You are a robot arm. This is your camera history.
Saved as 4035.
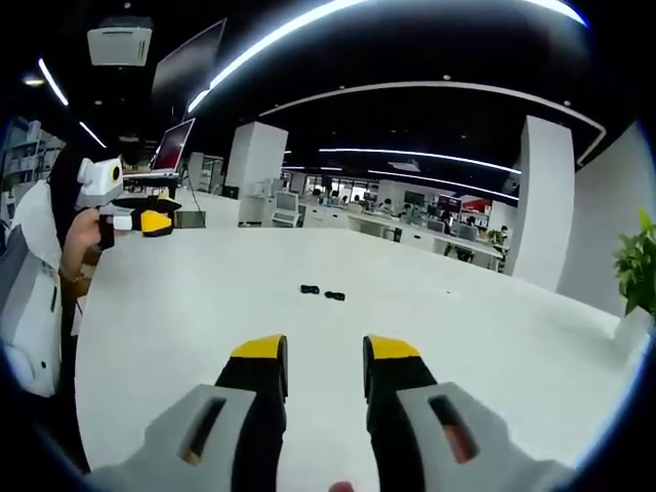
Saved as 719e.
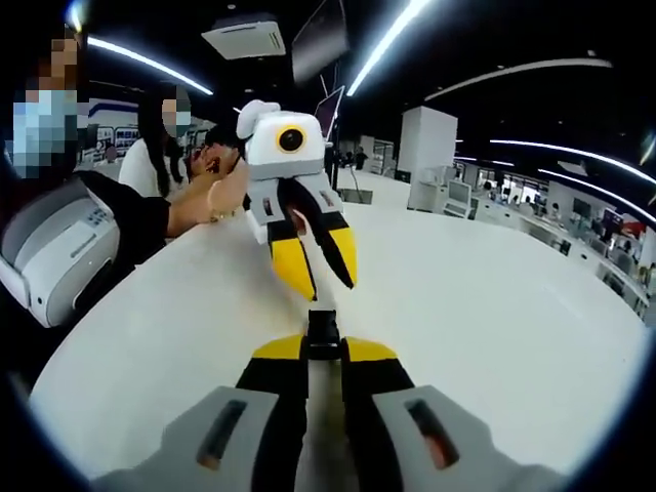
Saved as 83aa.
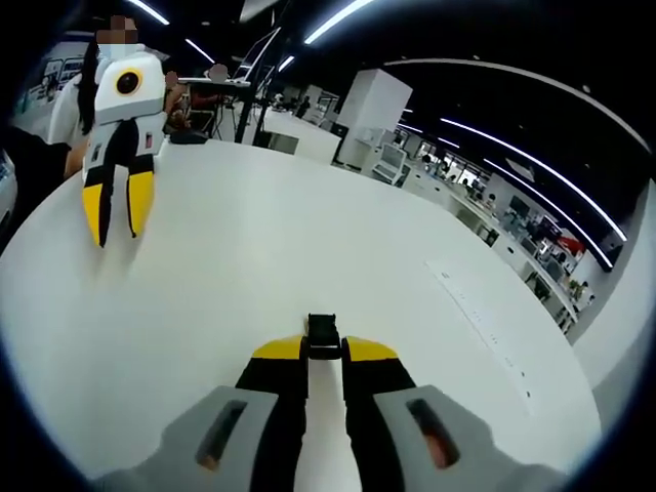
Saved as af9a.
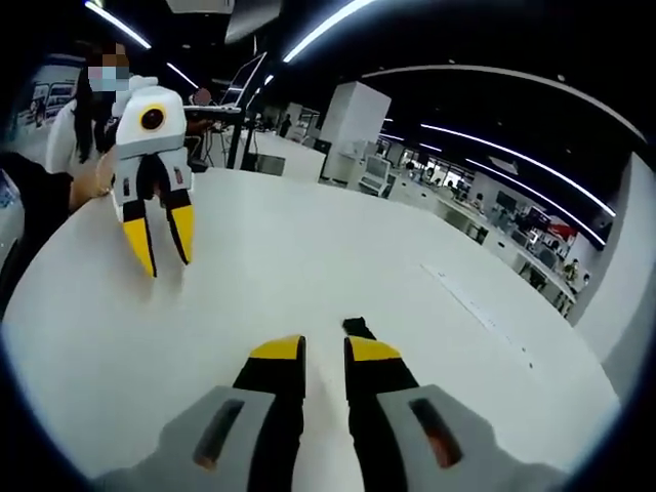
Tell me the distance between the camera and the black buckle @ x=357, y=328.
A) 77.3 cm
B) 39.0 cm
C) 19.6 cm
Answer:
C
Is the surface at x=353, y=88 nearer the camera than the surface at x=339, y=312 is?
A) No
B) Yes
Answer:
A
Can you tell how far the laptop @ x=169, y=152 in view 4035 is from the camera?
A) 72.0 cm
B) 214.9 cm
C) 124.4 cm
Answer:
A
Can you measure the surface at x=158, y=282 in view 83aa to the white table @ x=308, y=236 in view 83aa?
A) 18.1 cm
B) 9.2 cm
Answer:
A
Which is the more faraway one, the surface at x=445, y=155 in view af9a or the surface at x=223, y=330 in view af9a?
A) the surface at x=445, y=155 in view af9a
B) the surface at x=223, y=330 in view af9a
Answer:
A
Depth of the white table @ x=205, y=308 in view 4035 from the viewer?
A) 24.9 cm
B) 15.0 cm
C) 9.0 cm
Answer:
A
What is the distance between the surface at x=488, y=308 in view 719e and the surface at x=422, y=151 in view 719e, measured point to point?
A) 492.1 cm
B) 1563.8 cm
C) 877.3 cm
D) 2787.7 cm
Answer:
A
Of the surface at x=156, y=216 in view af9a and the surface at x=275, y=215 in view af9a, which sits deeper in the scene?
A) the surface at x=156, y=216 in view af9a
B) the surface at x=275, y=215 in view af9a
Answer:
B
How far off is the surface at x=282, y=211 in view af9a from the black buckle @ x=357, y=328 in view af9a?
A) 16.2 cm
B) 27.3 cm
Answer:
B
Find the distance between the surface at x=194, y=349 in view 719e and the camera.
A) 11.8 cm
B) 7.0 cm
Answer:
A
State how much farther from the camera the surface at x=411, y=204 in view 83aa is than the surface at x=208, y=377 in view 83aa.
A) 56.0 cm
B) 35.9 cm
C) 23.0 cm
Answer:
A
